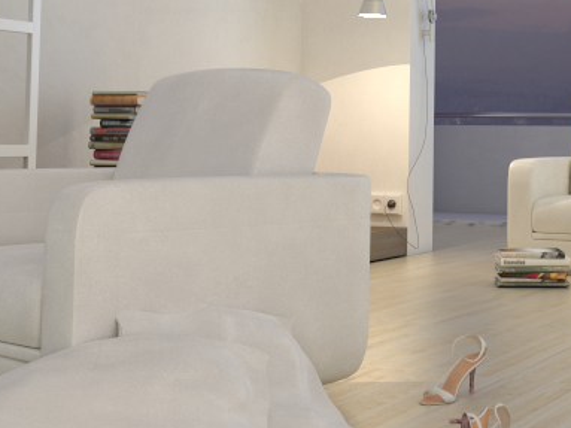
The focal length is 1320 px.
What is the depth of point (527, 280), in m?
6.083
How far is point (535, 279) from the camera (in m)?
6.084
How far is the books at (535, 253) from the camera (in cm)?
610.1
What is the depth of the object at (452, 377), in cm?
346.6
